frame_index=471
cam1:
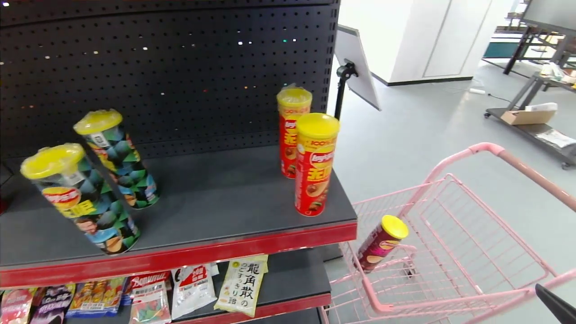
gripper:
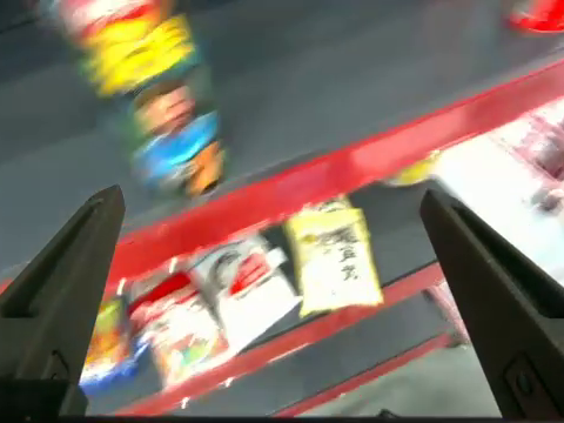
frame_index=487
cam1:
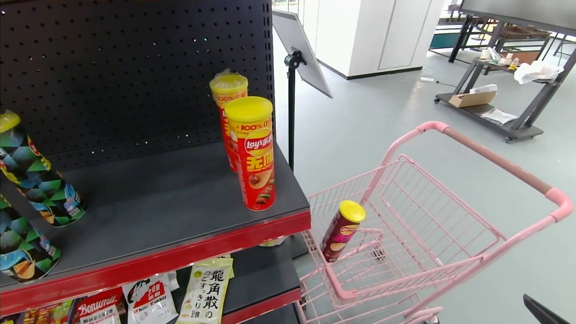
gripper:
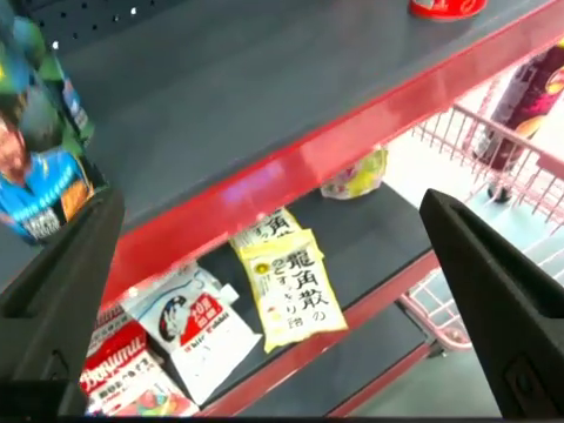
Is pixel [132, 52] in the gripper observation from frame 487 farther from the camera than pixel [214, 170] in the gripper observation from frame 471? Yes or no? yes
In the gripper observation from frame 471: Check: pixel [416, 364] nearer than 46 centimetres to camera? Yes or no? no
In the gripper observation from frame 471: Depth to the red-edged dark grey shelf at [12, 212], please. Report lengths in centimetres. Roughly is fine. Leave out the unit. 32
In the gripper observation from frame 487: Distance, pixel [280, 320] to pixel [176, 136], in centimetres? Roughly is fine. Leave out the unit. 39
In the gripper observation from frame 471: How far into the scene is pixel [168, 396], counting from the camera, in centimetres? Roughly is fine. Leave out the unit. 62
